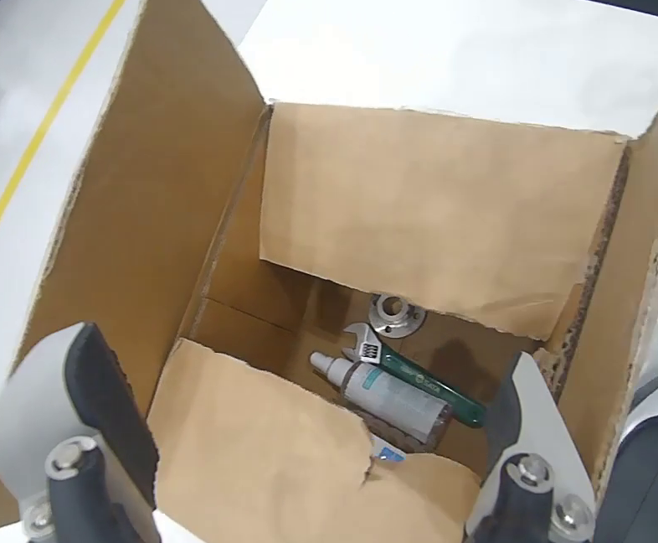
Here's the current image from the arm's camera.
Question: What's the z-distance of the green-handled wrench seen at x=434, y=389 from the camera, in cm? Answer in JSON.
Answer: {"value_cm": 34.6}

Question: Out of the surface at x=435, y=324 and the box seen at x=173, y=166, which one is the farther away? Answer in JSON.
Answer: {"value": "surface at x=435, y=324"}

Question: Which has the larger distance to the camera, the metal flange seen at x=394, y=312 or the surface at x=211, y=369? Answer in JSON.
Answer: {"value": "metal flange seen at x=394, y=312"}

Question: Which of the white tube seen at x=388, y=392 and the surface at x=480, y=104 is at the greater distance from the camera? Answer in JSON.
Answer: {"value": "surface at x=480, y=104"}

